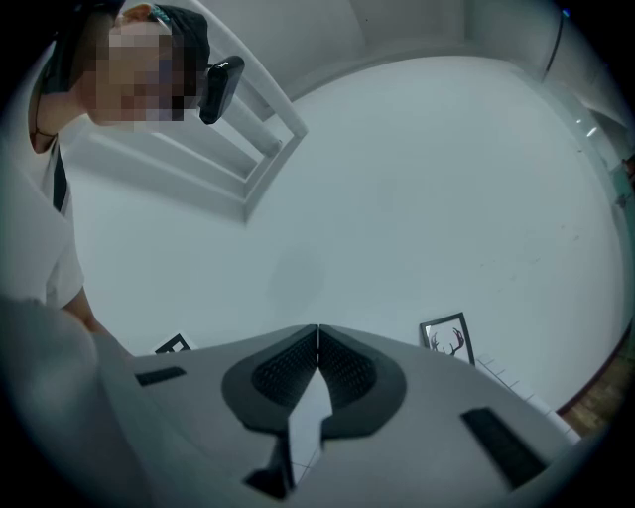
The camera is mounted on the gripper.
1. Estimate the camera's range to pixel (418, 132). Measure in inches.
19.0in
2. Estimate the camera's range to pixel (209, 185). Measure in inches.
26.8in
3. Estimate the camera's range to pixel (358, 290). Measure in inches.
20.5in
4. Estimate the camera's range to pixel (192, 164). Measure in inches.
23.4in
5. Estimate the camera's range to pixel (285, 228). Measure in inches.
27.4in
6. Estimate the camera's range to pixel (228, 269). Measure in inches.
26.8in
